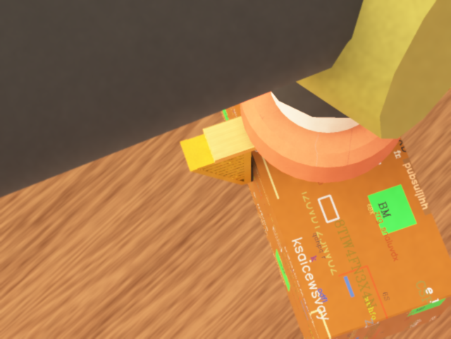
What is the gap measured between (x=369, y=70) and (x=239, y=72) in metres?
0.058

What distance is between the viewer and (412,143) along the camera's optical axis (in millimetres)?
1882

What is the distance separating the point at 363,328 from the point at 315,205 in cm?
6.2

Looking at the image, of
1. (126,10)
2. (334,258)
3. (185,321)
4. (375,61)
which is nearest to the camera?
(126,10)

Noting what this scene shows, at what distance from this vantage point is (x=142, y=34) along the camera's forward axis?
0.926 feet

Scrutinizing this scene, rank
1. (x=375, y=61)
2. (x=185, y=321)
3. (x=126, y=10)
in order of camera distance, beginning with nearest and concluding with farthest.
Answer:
(x=126, y=10) → (x=375, y=61) → (x=185, y=321)

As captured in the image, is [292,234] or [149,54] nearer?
[149,54]

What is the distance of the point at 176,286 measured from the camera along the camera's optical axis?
1759 millimetres

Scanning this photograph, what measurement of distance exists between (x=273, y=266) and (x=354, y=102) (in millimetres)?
1410

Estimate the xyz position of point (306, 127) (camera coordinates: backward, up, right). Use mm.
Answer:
(-498, 17, 34)

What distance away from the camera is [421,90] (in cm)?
39.2

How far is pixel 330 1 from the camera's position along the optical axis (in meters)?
0.340

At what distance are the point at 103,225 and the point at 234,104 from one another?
1.491 meters

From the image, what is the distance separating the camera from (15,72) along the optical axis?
0.253 meters

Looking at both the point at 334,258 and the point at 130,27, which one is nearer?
the point at 130,27

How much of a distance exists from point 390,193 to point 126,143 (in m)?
0.289

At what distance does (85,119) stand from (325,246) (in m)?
0.303

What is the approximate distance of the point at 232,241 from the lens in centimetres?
179.6

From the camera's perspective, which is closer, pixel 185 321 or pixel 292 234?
pixel 292 234

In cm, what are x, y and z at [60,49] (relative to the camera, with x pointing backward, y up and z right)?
(-26.3, 2.6, -3.6)

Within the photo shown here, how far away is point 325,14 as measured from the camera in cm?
34.0

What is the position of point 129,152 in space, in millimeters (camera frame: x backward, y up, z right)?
(-1876, 27, -150)

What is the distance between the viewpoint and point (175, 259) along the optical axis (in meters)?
1.781
